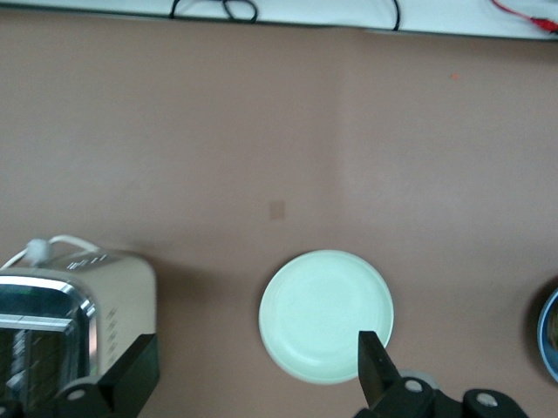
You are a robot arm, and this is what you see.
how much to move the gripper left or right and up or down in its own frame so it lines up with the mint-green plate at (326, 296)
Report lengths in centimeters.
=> Move the gripper 7.8 cm right and 9.7 cm down.
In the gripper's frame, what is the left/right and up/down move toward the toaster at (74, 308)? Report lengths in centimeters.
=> The sideways and vertical offset from the gripper's axis to the toaster at (74, 308) is 20.1 cm left and 5.1 cm down.
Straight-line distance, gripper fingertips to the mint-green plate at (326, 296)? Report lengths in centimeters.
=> Close to 36.7 cm.
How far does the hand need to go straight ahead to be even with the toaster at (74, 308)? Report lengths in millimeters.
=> 172 mm forward.
